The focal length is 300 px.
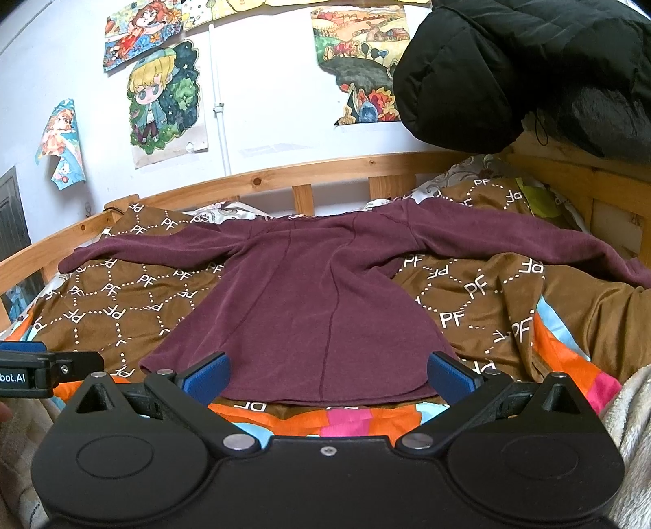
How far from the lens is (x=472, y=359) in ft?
0.953

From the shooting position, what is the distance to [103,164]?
2.396 feet

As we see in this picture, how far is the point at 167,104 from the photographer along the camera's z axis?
672 millimetres

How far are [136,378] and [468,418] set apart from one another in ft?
1.304

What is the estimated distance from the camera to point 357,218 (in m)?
0.545

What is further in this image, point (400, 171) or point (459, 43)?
point (400, 171)

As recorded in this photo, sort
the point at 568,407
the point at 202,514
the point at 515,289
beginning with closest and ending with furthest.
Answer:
the point at 202,514
the point at 568,407
the point at 515,289

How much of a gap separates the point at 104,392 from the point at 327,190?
72.6cm

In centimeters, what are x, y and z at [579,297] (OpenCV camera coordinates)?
(27.4, 1.8, 25.2)

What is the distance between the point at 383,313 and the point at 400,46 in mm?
717

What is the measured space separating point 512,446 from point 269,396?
28.1 cm

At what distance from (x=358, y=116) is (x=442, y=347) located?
0.640 meters

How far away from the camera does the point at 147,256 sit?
509mm

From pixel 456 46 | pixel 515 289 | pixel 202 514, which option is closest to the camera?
pixel 202 514

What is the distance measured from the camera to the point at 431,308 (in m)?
0.383

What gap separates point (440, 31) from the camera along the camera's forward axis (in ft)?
1.183

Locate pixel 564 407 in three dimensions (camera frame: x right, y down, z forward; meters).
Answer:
(0.068, 0.037, 0.064)

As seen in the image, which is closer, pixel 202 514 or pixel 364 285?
pixel 202 514

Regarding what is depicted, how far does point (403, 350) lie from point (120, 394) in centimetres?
29.7

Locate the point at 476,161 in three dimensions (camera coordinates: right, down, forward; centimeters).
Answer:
(32.0, -26.2, 57.4)

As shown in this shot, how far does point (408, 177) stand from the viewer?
70.6 centimetres

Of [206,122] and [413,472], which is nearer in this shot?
[413,472]

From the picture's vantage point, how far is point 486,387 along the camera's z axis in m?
0.077
